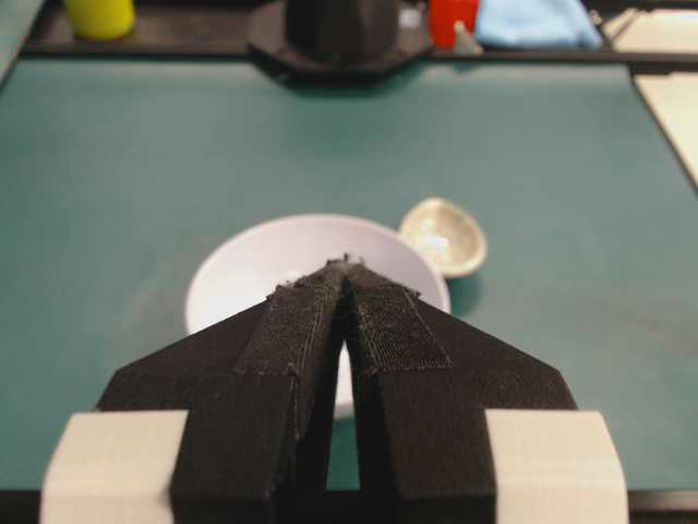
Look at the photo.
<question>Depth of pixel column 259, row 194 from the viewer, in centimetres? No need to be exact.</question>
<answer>About 55 centimetres</answer>
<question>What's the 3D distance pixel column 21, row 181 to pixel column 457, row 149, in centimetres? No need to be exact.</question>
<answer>About 36 centimetres</answer>
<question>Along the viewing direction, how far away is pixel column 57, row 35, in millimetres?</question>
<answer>About 742 millimetres</answer>
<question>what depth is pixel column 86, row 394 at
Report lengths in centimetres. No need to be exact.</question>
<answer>About 40 centimetres</answer>
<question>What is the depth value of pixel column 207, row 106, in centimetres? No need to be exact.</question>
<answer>About 65 centimetres</answer>
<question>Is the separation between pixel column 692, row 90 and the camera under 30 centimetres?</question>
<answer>Nope</answer>
